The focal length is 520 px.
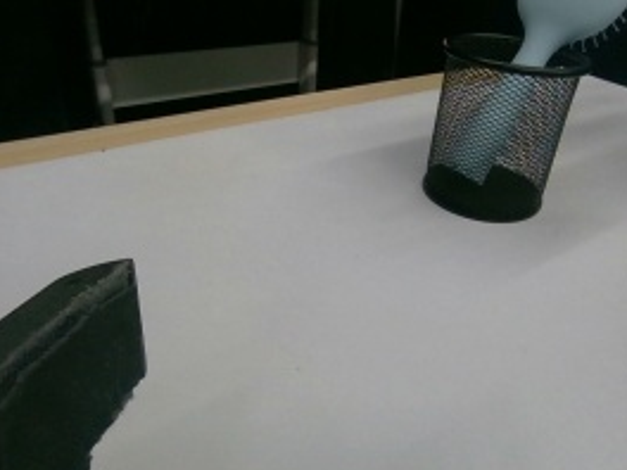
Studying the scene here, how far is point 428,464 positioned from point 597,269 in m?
0.177

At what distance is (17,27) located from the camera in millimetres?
1234

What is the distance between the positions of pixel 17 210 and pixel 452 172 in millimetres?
265

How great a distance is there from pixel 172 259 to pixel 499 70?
0.205 meters

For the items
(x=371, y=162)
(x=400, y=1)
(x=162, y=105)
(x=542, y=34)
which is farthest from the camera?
(x=400, y=1)

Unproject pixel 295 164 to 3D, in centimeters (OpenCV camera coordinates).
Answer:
(-1.2, -5.1, 38.2)

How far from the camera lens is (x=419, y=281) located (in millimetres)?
276

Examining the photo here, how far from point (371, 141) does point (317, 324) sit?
22.5 cm

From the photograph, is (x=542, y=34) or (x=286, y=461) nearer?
(x=286, y=461)

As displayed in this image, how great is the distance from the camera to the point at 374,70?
2.186 m

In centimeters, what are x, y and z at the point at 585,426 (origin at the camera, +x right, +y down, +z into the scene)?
(11.1, 7.8, 20.2)

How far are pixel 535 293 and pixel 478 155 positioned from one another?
9.1cm

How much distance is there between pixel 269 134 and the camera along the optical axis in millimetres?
429

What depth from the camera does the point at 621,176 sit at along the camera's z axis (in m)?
0.401

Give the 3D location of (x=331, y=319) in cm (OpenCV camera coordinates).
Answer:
(0.9, 4.1, 24.8)

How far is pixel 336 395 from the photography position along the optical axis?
0.692 ft

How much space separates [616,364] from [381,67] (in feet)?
6.911

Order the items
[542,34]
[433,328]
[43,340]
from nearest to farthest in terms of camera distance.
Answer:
1. [43,340]
2. [433,328]
3. [542,34]

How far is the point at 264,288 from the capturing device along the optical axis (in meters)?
0.265

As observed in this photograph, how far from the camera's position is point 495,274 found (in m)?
0.284

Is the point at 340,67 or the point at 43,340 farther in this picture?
the point at 340,67

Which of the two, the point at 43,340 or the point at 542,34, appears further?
the point at 542,34

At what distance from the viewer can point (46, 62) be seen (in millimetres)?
1287
